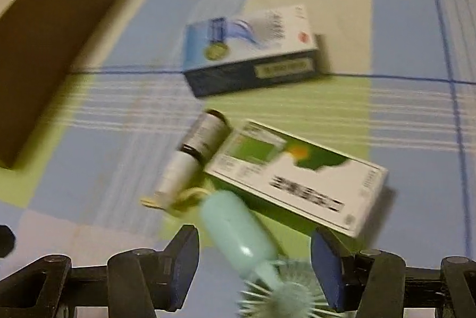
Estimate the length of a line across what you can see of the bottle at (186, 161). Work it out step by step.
Physical size ≈ 9.0 cm
Edges: (157, 204), (221, 113)
Size in pixels = √((221 − 157)² + (204 − 113)²) = 111 px
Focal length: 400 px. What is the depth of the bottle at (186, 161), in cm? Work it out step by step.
Depth = focal length × physical size / size in pixels = 400 × 9.0 / 111 = 32.4 cm
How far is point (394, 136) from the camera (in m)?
0.310
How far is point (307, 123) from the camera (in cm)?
33.3
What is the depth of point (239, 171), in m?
0.279
